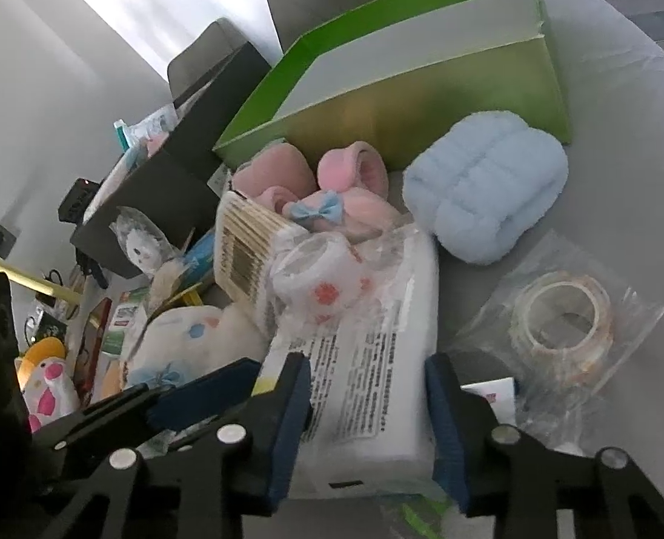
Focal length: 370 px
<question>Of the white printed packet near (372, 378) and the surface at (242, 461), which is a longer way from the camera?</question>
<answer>That's the white printed packet near (372, 378).</answer>
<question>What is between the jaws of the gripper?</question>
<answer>A white packet with dark printed text is between the jaws.</answer>
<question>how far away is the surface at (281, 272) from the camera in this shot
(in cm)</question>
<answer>The camera is 16.8 centimetres from the surface at (281, 272).</answer>
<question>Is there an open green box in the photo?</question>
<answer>Yes, there is an open green box at the top.</answer>
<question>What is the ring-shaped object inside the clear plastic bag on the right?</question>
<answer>A roll of tape</answer>
